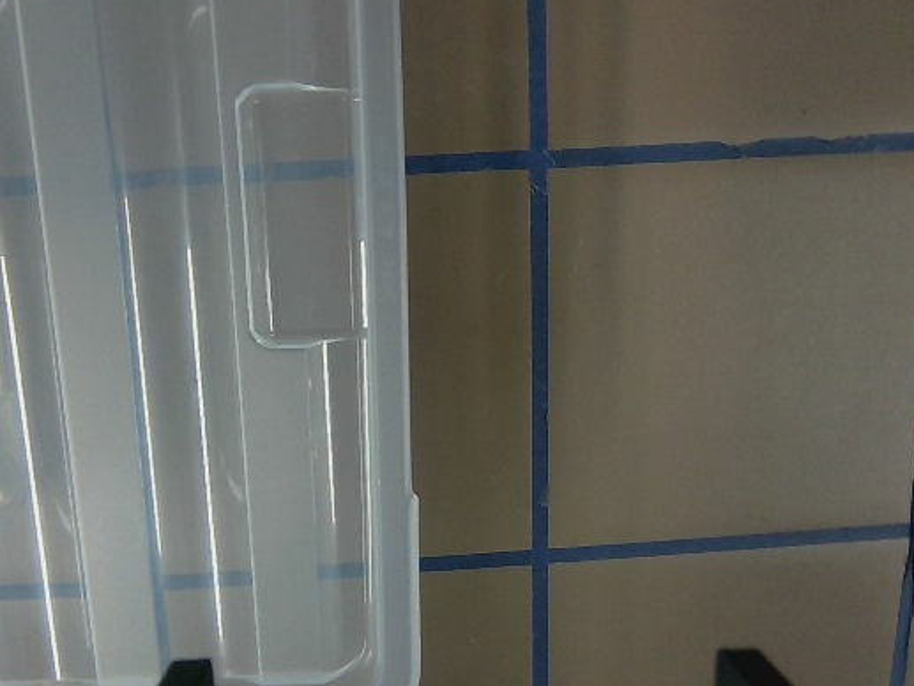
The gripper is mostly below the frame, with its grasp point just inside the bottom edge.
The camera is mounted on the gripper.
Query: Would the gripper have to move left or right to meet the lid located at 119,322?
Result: left
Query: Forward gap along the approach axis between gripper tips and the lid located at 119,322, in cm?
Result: 31.2
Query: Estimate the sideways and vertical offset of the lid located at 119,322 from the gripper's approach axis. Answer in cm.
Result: 17.1 to the left, 5.4 up
